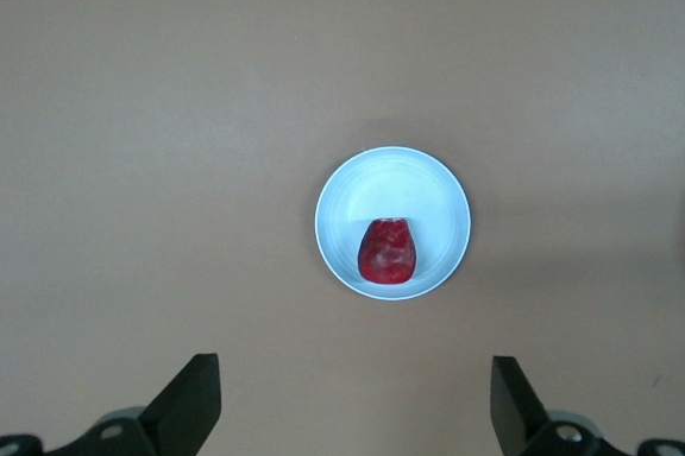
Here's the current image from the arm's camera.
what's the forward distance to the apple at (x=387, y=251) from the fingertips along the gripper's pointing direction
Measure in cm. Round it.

38 centimeters.

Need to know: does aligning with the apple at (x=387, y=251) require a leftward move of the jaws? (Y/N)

N.

